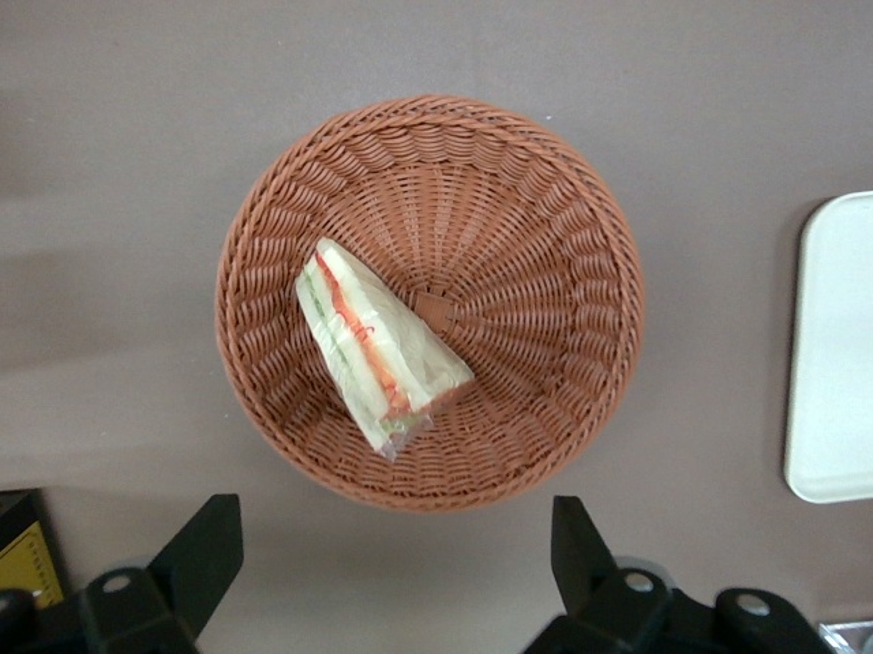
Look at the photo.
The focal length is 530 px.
jaw tip to the basket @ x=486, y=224 distance ... 26.2 cm
